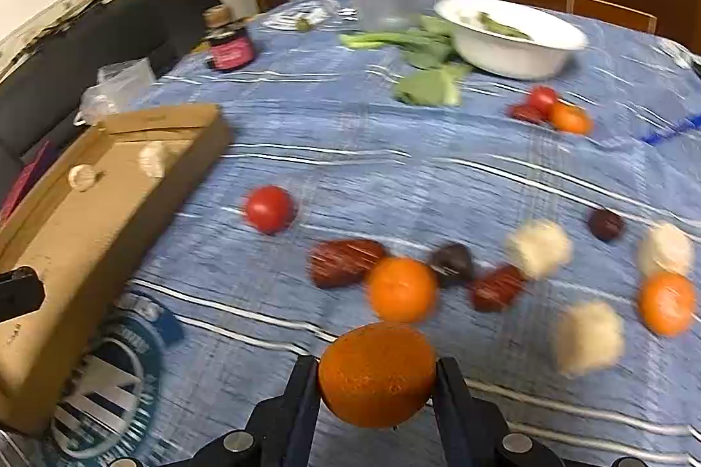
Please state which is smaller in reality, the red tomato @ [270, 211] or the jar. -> red tomato
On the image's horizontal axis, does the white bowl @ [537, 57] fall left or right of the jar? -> right
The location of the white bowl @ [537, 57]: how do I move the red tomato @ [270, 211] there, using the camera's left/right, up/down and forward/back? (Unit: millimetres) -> 213 to the right; 154 up; 61 forward
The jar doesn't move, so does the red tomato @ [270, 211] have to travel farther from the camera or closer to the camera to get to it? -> farther
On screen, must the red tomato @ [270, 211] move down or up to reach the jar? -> up
